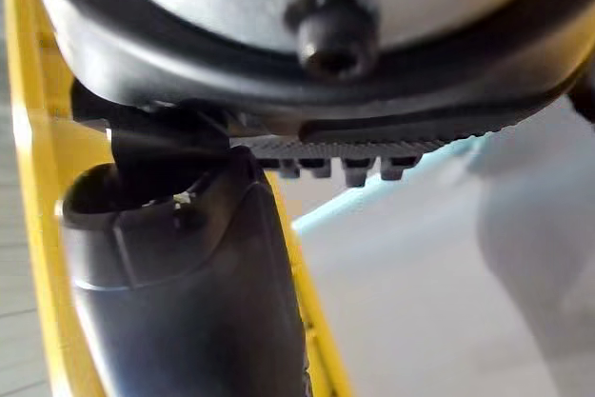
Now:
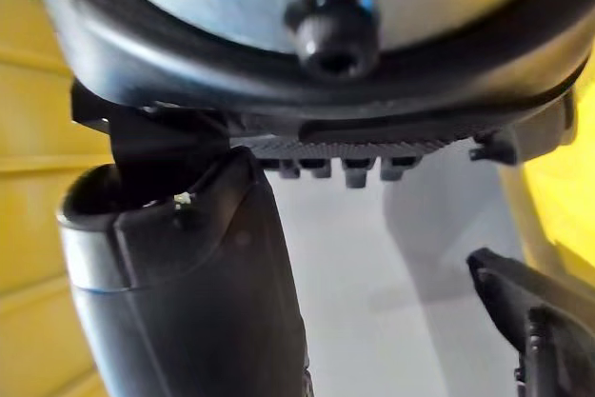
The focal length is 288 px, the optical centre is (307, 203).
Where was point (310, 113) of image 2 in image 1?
on the gripper
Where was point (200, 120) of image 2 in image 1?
on the gripper
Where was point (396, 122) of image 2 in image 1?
on the gripper
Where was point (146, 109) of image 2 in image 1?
on the gripper
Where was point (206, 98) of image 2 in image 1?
on the gripper
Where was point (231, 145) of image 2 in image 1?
on the gripper
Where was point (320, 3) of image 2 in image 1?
moved
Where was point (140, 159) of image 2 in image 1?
on the gripper
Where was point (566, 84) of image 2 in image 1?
on the gripper
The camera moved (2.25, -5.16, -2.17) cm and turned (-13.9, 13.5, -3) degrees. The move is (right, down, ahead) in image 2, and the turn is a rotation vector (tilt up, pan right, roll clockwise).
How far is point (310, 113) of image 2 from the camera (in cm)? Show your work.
Same point in image 1: it moves with the camera, so can't triangulate
Depth by eye ≈ 5.8 cm
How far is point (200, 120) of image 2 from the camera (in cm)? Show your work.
Same point in image 1: it moves with the camera, so can't triangulate
Depth by eye ≈ 6.4 cm
